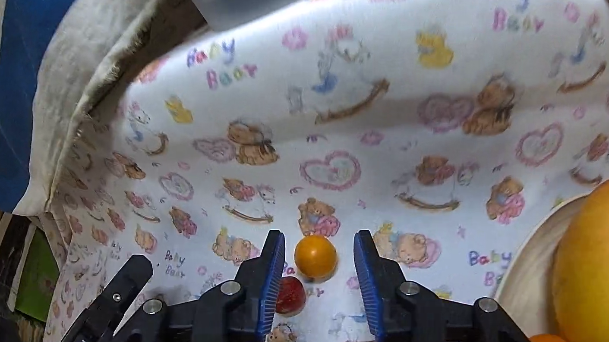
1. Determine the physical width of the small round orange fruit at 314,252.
Looks like 0.027 meters.
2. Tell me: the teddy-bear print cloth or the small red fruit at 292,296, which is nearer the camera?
The closer one is the teddy-bear print cloth.
